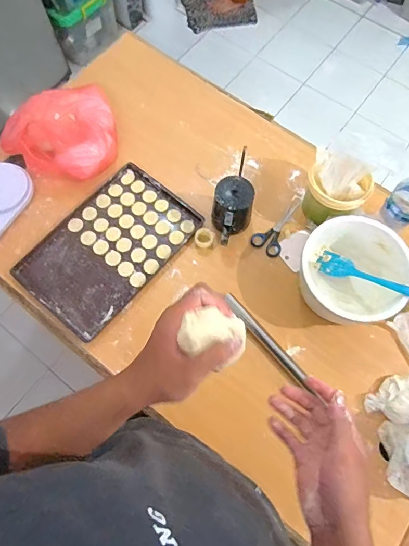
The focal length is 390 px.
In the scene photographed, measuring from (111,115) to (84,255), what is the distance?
1.199 feet

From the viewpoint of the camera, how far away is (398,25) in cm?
216.7

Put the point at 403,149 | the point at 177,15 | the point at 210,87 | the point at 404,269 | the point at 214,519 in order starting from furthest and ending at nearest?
the point at 177,15 → the point at 403,149 → the point at 210,87 → the point at 404,269 → the point at 214,519

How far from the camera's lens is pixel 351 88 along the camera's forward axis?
6.656ft

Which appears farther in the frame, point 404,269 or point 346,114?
point 346,114

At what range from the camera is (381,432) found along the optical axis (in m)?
0.749

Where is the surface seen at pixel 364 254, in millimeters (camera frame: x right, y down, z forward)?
(337, -39, 821)

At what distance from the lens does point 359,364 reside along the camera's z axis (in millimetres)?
796

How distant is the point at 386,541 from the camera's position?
69.5cm

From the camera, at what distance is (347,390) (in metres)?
0.789

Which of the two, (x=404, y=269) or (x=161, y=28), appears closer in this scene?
(x=404, y=269)

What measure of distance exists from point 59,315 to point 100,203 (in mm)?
273

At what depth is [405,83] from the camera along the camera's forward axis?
6.603 feet

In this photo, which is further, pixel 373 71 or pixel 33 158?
pixel 373 71

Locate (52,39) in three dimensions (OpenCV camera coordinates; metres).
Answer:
(-0.769, -1.178, 1.956)

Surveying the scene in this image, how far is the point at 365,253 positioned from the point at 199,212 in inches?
14.69

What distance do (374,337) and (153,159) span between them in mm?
644

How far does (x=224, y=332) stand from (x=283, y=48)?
7.313 feet

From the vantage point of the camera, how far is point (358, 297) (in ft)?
2.687

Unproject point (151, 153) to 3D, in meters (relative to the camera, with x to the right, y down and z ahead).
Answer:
(-0.131, -0.293, 0.958)

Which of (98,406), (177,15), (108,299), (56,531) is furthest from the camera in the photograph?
(177,15)

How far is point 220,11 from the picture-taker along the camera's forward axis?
6.993 feet

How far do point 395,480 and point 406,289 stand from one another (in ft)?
1.142
